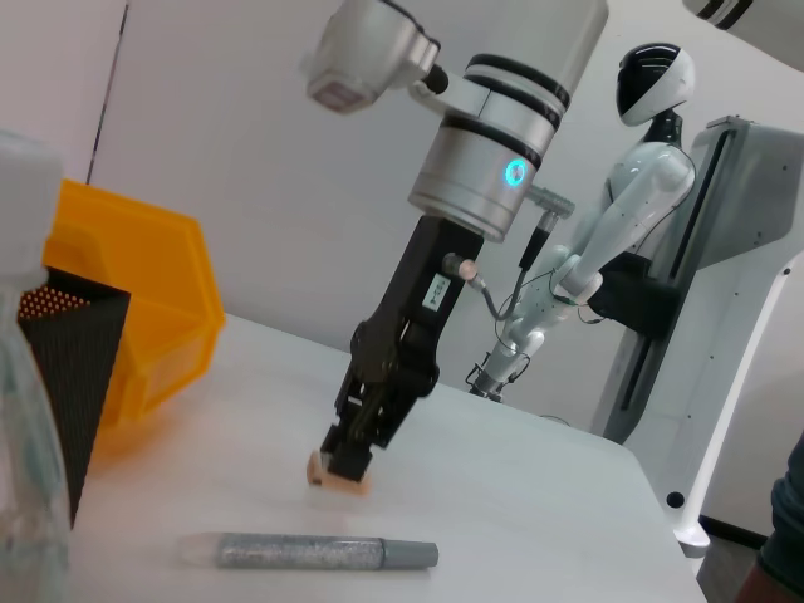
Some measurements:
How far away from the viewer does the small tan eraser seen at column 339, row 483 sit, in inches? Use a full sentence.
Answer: The z-distance from the camera to the small tan eraser seen at column 339, row 483 is 17.1 in.
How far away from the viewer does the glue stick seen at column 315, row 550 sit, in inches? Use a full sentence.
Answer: The z-distance from the camera to the glue stick seen at column 315, row 550 is 14.2 in.
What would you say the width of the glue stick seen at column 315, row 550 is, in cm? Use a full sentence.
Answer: The true width of the glue stick seen at column 315, row 550 is 1.5 cm.
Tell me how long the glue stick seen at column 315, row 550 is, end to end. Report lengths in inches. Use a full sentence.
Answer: Taking its longest dimension, the glue stick seen at column 315, row 550 measures about 5.0 in.
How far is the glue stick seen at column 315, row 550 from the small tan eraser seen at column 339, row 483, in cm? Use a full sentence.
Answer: The straight-line distance between the glue stick seen at column 315, row 550 and the small tan eraser seen at column 339, row 483 is 7.5 cm.
